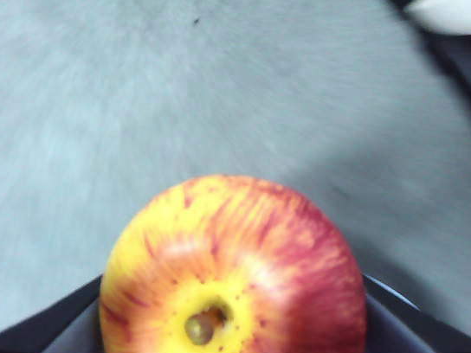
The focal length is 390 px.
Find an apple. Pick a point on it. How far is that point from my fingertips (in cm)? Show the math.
Where the fingertips would meet: pixel (235, 273), depth ≈ 13.4 cm
Apple: pixel (233, 295), depth ≈ 8.4 cm
Forward = object depth - fingertip depth = 8.4 - 13.4 = -5.0 cm
Right of the fingertips ≈ 0.0 cm
Down from the fingertips ≈ -0.5 cm
Distance = sqrt(forward^2 + right^2 + down^2) = sqrt((-5.0)^2 + 0.0^2 + (-0.5)^2) = 5.0 cm
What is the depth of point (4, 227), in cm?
24.5
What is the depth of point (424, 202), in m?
0.239
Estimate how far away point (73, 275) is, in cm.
24.4
